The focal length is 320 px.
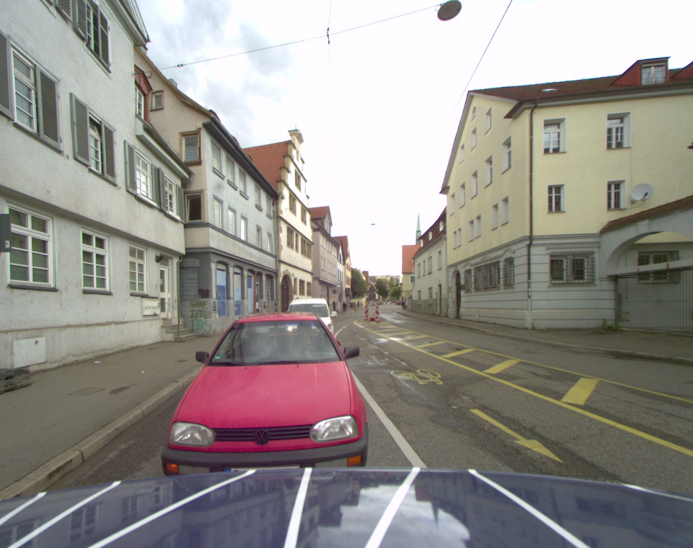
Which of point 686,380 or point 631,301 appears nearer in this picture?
point 686,380

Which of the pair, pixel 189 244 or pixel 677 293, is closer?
pixel 189 244

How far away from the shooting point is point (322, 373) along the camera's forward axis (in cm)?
325

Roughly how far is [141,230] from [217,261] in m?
4.58

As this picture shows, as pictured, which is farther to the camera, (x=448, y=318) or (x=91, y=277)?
(x=448, y=318)

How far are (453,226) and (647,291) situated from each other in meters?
12.9

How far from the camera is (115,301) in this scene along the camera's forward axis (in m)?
8.57

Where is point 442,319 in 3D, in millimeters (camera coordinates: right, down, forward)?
(7391, 3758, 26330)

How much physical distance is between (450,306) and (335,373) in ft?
88.2

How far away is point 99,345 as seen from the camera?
7635 millimetres

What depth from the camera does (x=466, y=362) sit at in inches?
348

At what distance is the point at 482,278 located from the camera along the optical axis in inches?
897

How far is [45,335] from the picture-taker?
19.7 ft

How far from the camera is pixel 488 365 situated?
831cm

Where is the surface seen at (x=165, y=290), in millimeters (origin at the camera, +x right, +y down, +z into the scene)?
(-7359, 640, 12048)

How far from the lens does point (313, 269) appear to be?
1359 inches

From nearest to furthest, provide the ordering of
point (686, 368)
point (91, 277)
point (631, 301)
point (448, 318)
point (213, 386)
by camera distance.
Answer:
point (213, 386) < point (91, 277) < point (686, 368) < point (631, 301) < point (448, 318)

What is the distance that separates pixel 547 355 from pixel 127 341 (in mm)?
12735

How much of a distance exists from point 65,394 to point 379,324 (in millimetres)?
18955

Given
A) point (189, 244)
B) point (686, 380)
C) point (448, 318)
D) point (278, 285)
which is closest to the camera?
point (686, 380)

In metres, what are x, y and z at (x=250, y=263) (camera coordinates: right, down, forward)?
(-5.69, -0.60, 18.08)

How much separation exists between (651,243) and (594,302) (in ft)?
11.4

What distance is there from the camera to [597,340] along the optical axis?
13129 millimetres
